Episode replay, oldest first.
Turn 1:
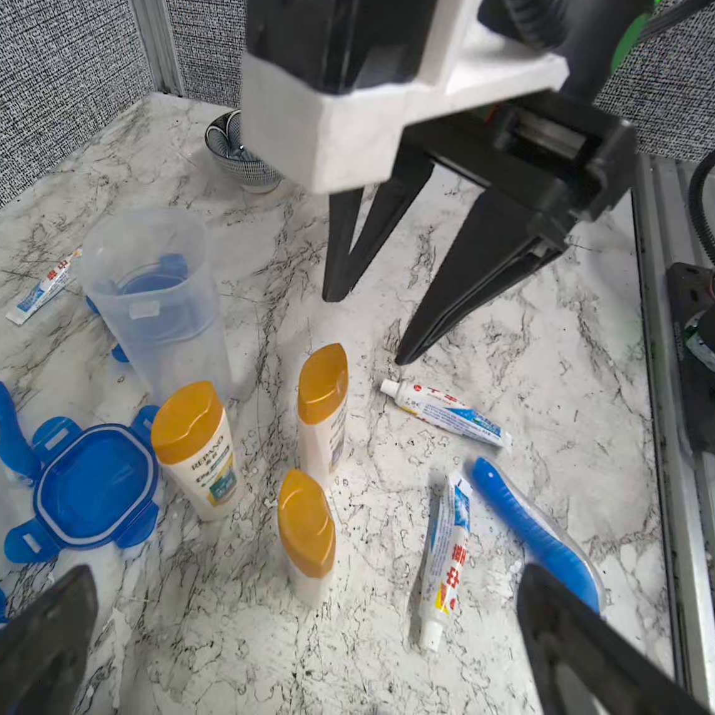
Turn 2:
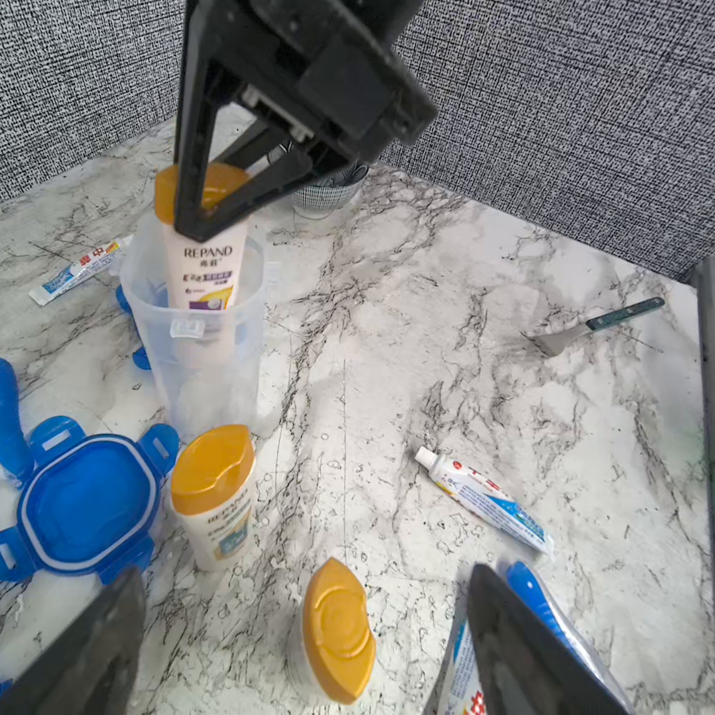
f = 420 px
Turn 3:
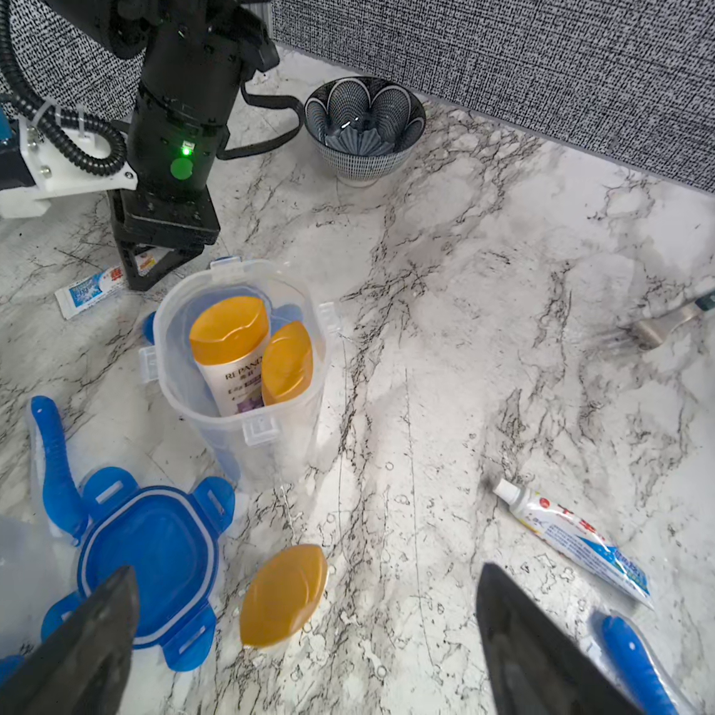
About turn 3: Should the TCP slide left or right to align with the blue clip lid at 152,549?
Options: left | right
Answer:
left
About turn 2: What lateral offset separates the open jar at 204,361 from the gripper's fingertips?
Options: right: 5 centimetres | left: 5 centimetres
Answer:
left: 5 centimetres
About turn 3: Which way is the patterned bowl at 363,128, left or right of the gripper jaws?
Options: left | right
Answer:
right
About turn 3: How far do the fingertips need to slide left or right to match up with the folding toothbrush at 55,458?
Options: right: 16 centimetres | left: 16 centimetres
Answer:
left: 16 centimetres
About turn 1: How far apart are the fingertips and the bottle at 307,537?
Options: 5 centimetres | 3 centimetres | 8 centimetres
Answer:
8 centimetres
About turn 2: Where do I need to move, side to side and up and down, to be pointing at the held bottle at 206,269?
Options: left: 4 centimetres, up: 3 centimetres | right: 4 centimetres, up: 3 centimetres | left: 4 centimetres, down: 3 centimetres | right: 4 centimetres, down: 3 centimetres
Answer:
left: 4 centimetres, up: 3 centimetres
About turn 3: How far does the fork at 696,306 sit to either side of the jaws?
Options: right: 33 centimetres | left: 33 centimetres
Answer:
right: 33 centimetres
